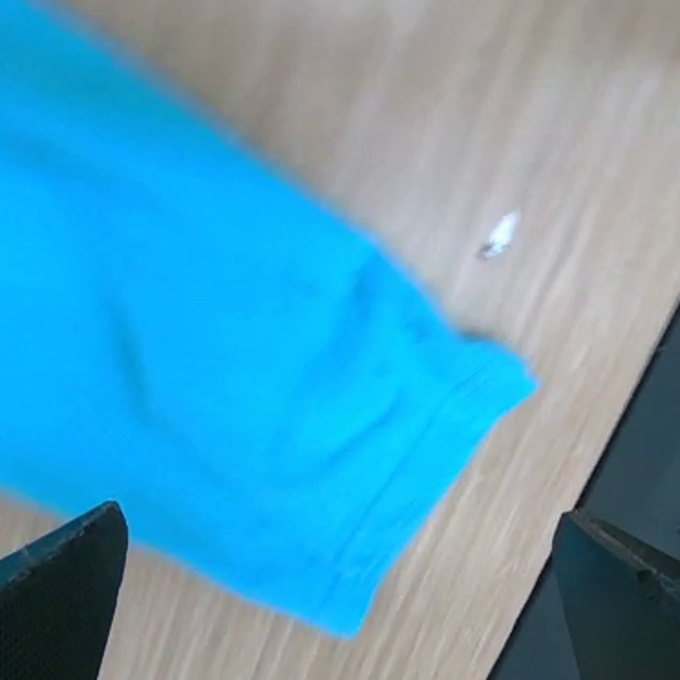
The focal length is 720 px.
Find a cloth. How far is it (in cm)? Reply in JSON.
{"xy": [44, 280], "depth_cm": 29.7}
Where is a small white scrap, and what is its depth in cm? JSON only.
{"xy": [499, 240], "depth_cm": 31.8}
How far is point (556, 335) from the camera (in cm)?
33.8
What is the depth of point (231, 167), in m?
0.291
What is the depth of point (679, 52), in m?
0.299
